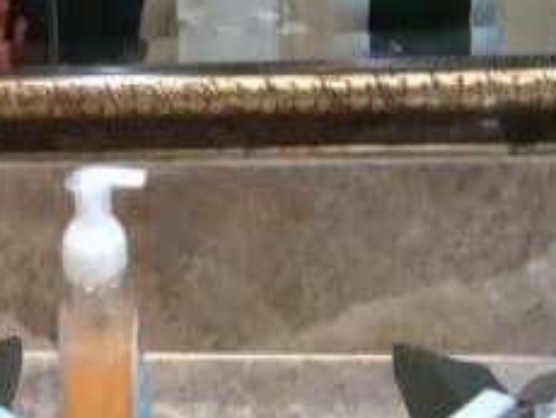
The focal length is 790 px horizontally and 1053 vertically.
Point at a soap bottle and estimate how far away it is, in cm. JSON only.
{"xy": [102, 382], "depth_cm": 48.1}
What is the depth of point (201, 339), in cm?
60.2
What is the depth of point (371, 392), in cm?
56.3
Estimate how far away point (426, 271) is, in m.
0.575
